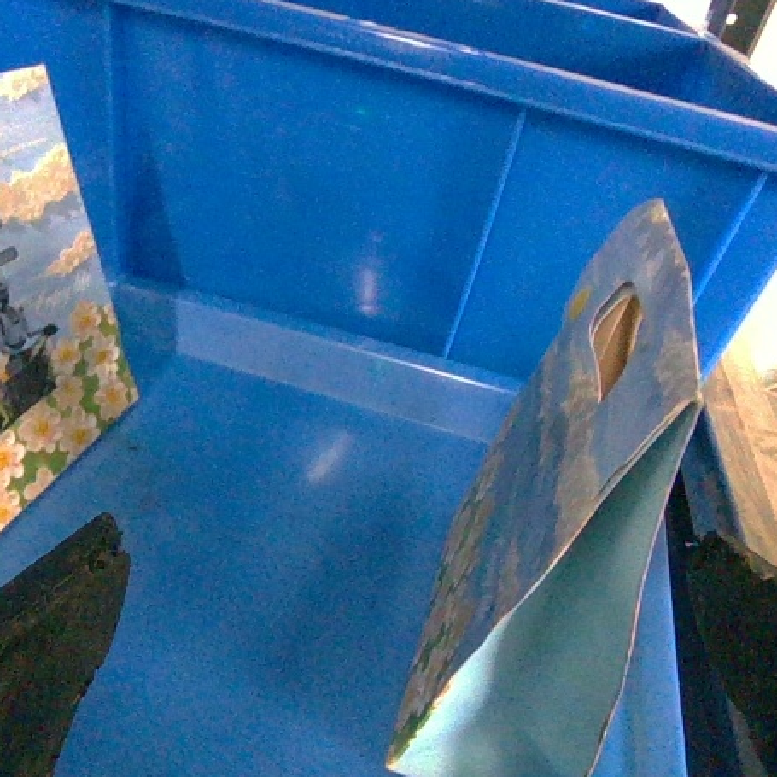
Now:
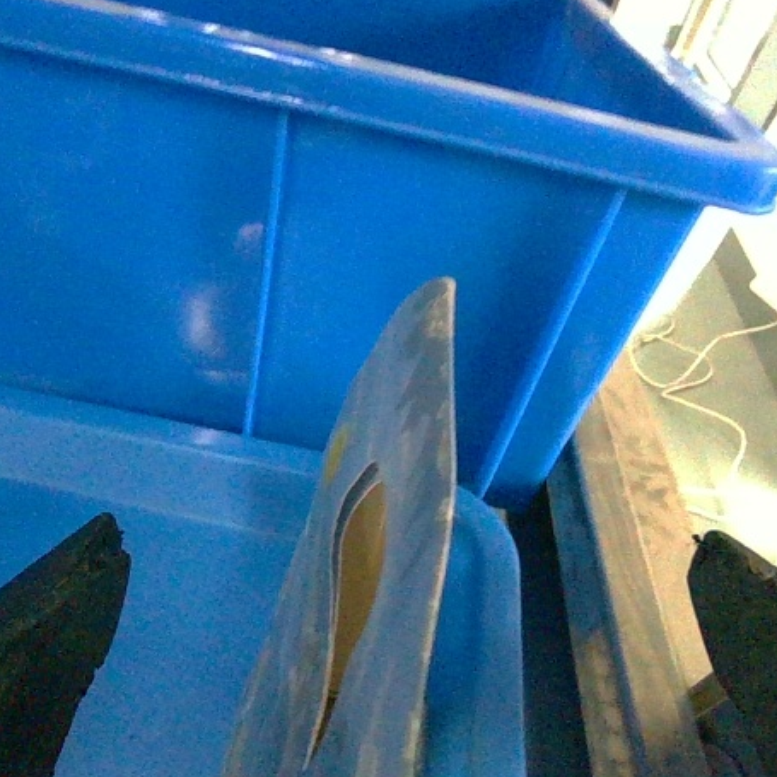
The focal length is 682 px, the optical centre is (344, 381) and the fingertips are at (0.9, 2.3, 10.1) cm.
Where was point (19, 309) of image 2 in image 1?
[288, 249]
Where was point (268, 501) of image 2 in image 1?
[459, 407]
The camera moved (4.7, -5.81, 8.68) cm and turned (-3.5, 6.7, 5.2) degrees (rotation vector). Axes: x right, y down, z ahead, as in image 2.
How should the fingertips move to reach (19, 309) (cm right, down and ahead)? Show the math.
Match in image 1: (288, 249)
Lens distortion: small
Corrected for the turn = (288, 249) rotated by (3.5, -6.7, -5.2) degrees = (191, 212)
Disparity in x = 191 - 19 = 172 px
Pixels from centre = 191 - 344 = -153 px
Depth = (focal length * move right - pixels from centre * move ahead) / disparity = (682 * 4.7 - (-153) * 8.68) / 172 = (3205.4 - (-1328.04)) / 172 = 4533.44 / 172 = 26.4 cm
Right of the camera = (x - centre x) * depth / focal length = (19 - 344) * 26.4 / 682 = -12.6 cm
Down from the camera = (y - centre y) * depth / focal length = (309 - 381) * 26.4 / 682 = -2.8 cm
Offset = (right, down, depth) - fingertips = (-12.6, -2.8, 26.4) - (0.9, 2.3, 10.1) = (-13.5, -5.1, 16.3) cm
If I closed now, would that point be between the fingertips? no
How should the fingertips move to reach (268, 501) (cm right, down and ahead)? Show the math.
Match in image 1: (459, 407)
Lens distortion: small
Corrected for the turn = (459, 407) rotated by (3.5, -6.7, -5.2) degrees = (378, 358)
Disparity in y = 358 - 501 = -143 px
Pixels from centre = 358 - 381 = -23 px
Depth = (focal length * move down - pixels from centre * move ahead) / disparity = (682 * (-5.81) - (-23) * 8.68) / (-143) = (-3962.42 - (-199.64)) / (-143) = -3762.78 / (-143) = 26.3 cm
Right of the camera = (x - centre x) * depth / focal length = (268 - 344) * 26.3 / 682 = -2.9 cm
Down from the camera = (y - centre y) * depth / focal length = (501 - 381) * 26.3 / 682 = 4.6 cm
Offset = (right, down, depth) - fingertips = (-2.9, 4.6, 26.3) - (0.9, 2.3, 10.1) = (-3.8, 2.3, 16.2) cm
If I closed now, would that point be between the fingertips? no
